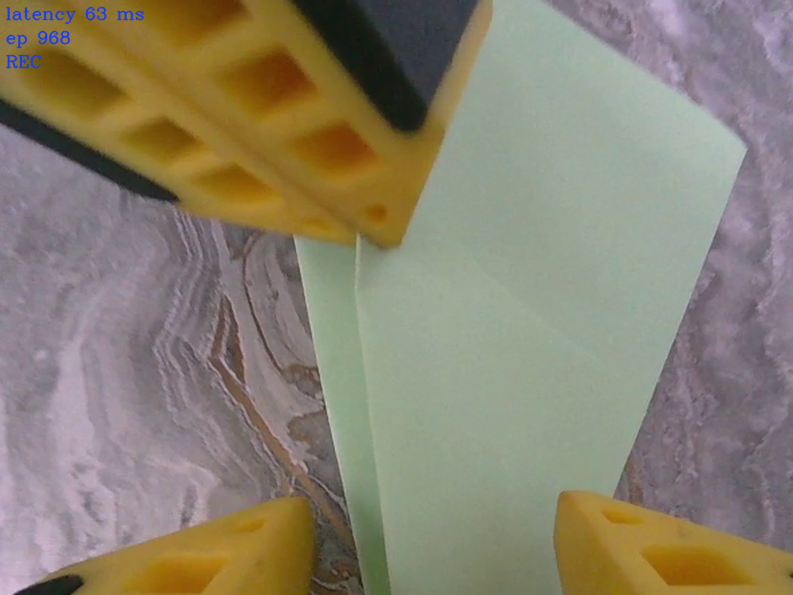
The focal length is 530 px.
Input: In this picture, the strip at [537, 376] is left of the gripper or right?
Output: right
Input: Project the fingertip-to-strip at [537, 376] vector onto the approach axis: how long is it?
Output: approximately 0.03 m
